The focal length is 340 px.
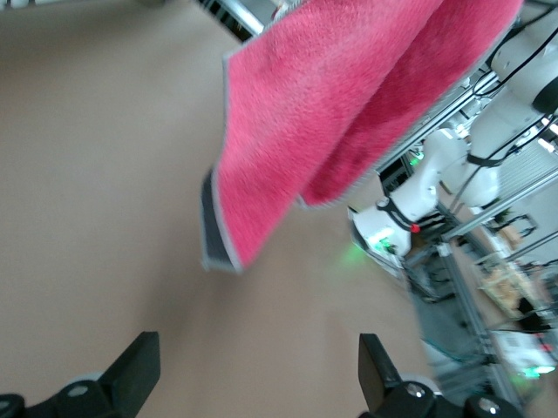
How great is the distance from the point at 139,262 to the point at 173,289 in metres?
0.063

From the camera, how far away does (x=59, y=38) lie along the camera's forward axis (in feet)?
2.223

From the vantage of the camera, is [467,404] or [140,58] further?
[140,58]

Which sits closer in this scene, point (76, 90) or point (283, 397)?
point (283, 397)

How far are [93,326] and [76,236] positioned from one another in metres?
0.127

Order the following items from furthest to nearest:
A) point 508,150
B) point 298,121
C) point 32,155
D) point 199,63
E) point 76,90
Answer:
point 199,63 > point 508,150 > point 76,90 > point 32,155 > point 298,121

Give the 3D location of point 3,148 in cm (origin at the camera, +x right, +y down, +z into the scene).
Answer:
(-37.6, -8.7, 45.2)

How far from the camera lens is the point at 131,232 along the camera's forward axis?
0.511 m

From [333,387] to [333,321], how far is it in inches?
5.74

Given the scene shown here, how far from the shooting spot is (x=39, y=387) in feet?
1.077

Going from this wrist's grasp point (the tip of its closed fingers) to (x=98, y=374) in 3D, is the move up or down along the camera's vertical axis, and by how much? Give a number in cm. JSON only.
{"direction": "down", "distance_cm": 11.3}

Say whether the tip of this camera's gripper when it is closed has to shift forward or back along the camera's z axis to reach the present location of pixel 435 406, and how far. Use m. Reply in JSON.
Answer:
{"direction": "back", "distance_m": 0.065}

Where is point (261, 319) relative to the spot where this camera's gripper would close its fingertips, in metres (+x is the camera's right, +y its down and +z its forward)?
(-0.024, 0.122, 0.420)

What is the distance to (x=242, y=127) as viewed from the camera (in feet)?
0.892

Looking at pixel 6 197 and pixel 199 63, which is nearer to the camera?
pixel 6 197

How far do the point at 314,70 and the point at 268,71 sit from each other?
37 mm

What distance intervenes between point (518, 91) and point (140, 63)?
0.865 m

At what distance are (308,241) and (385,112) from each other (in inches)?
22.89

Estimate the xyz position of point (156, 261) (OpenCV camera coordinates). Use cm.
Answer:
(-19.0, 7.4, 51.1)

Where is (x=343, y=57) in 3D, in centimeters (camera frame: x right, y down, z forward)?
(4.5, -11.3, 24.5)

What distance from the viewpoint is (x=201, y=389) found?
43.5 centimetres

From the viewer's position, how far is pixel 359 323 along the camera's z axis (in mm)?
782

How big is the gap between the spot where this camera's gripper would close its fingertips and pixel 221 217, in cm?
13.3

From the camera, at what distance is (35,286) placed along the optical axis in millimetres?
379

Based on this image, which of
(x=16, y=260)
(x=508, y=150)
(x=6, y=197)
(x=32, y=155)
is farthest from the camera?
(x=508, y=150)

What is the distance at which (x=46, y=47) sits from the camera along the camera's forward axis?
63.4 centimetres

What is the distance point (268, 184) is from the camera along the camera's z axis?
0.913 feet
